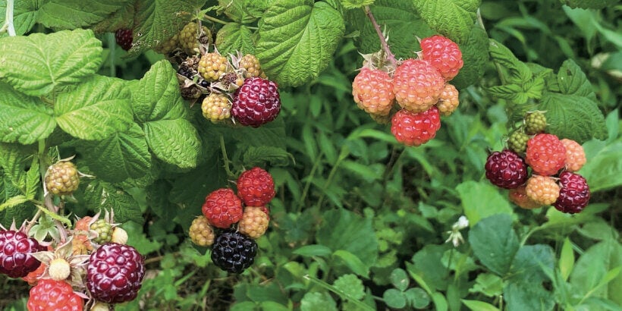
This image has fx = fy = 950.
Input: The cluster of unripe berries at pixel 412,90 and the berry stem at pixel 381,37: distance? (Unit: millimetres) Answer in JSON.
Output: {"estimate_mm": 22}
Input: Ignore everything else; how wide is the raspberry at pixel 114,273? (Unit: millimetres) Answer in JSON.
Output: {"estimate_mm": 14}
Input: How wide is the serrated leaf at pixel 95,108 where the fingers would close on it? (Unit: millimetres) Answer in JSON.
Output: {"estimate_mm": 15}
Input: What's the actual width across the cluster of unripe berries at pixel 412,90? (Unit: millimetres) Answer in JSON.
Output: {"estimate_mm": 29}
